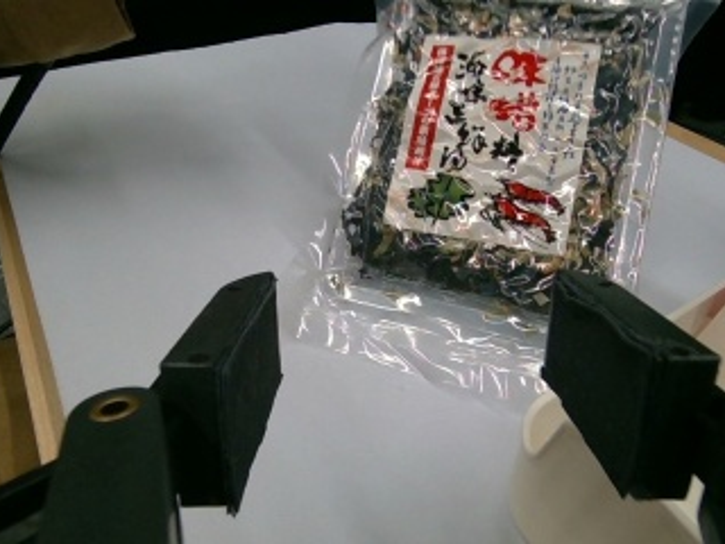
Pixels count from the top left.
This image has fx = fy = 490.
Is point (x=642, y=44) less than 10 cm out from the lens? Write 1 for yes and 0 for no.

0

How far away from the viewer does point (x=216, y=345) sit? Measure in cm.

7.3 cm.

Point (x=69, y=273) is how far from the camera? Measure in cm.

29.8 cm.

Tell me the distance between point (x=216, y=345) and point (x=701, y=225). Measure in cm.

38.3 cm.

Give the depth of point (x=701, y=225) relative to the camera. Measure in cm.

34.6 cm.

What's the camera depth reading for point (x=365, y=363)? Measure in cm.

25.4 cm.

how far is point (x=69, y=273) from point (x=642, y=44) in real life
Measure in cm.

35.0 cm.

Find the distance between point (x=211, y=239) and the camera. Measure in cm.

32.2 cm.

